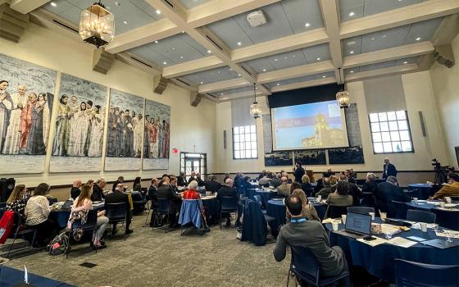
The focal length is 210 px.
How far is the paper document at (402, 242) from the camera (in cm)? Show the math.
Edge pixels: (389, 239), (414, 245)
True size ≈ 26.1 cm
Size in the image = √((414 − 389)² + (245 − 239)²) = 26 px
Depth = focal length × true size ÷ size in the image = 210 × 26.1 ÷ 26 = 210.8 cm
